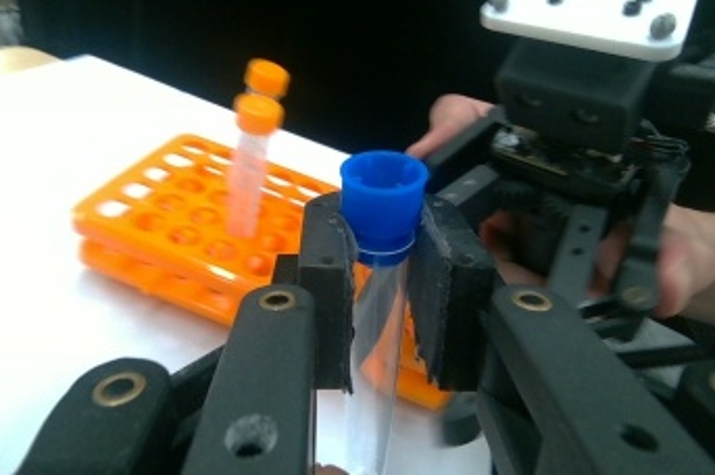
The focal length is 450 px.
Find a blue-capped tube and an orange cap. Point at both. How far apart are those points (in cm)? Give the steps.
Blue-capped tube: at (382, 176), depth ≈ 10.8 cm
Orange cap: at (259, 111), depth ≈ 20.9 cm
Offset in the image plane ≈ 6.1 cm
Depth offset = 20.9 - 10.8 = 10.1 cm
Distance = √(offset in the image plane² + depth offset²) = √(6.1² + 10.1²) = 11.8 cm
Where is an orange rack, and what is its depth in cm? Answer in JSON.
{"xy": [159, 244], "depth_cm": 24.2}
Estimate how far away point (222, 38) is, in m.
1.148
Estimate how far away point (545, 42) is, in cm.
13.8
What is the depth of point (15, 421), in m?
0.200
